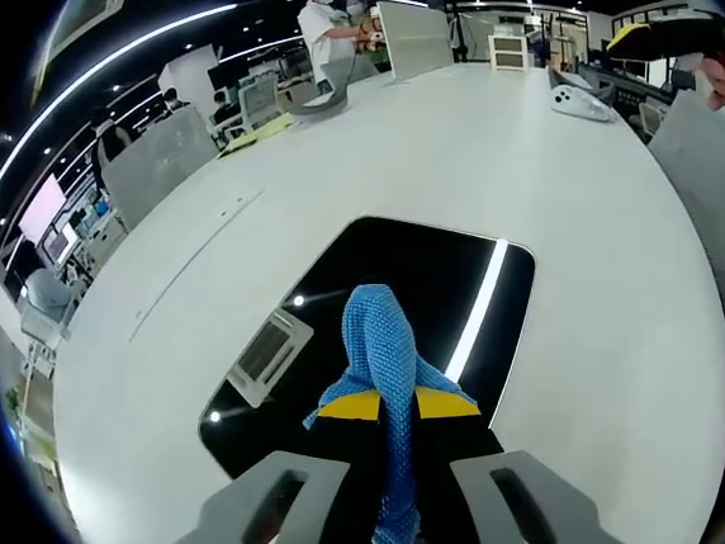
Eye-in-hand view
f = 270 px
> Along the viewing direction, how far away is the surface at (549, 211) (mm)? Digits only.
191
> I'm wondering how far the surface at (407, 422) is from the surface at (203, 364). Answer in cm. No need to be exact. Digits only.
18
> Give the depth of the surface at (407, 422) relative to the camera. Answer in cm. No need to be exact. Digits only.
9
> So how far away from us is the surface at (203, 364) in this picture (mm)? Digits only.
187
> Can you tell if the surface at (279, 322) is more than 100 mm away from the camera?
yes
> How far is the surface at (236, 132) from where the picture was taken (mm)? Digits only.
2253
